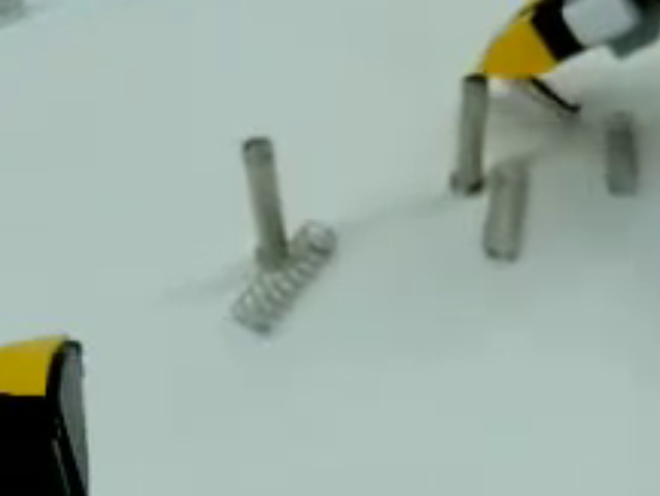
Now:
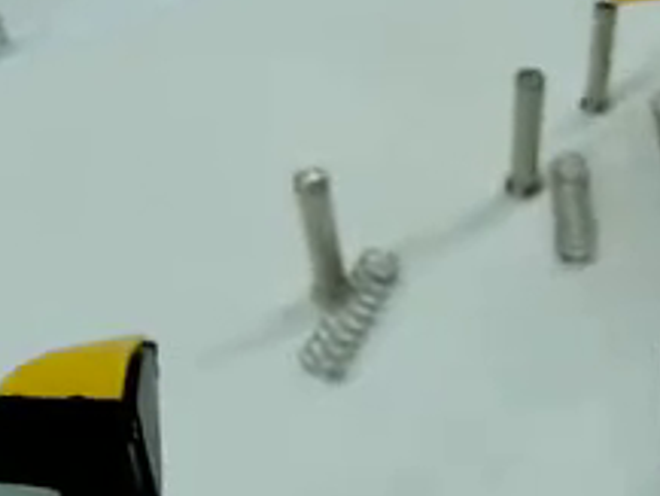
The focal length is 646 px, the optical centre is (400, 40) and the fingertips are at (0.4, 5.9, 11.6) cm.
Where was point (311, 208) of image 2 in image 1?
[257, 175]
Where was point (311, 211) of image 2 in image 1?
[257, 178]
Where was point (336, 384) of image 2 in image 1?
[263, 338]
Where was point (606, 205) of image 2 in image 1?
[539, 209]
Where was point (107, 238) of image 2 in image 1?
[87, 193]
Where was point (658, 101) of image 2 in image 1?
[611, 120]
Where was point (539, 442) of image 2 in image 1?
[437, 411]
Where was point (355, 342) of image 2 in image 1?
[285, 302]
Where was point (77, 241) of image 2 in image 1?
[60, 194]
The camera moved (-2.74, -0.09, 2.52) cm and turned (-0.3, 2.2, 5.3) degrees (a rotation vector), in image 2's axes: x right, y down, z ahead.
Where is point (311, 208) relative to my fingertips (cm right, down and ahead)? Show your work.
Same point in image 1: (257, 175)
Lens distortion: small
With the camera's turn undone = (257, 175) rotated by (0.3, -2.2, -5.3) degrees = (244, 187)
Disparity in x = 244 − 311 = -67 px
Pixels from centre = 244 − 400 = -156 px
Depth = (focal length × move right − pixels from centre × move ahead) / disparity = (646 × (-2.74) − (-156) × 2.52) / (-67) = (-1770.04 − (-393.12)) / (-67) = -1376.92 / (-67) = 20.6 cm
Right of the camera ≈ -2.9 cm
Down from the camera ≈ 5.5 cm
From the fingertips = (right, down, depth) − fingertips = (-2.9, 5.5, 20.6) − (0.4, 5.9, 11.6) = (-3.3, -0.4, 9.0) cm
If I closed now, would that point be between the fingertips? no
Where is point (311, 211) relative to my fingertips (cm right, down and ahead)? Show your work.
Same point in image 1: (257, 178)
Lens distortion: small
With the camera's turn undone = (257, 178) rotated by (0.3, -2.2, -5.3) degrees = (244, 190)
Disparity in x = 244 − 311 = -67 px
Pixels from centre = 244 − 400 = -156 px
Depth = (focal length × move right − pixels from centre × move ahead) / disparity = (646 × (-2.74) − (-156) × 2.52) / (-67) = (-1770.04 − (-393.12)) / (-67) = -1376.92 / (-67) = 20.6 cm
Right of the camera ≈ -2.9 cm
Down from the camera ≈ 5.6 cm
From the fingertips = (right, down, depth) − fingertips = (-2.9, 5.6, 20.6) − (0.4, 5.9, 11.6) = (-3.3, -0.3, 9.0) cm
If I closed now, would that point be between the fingertips? no
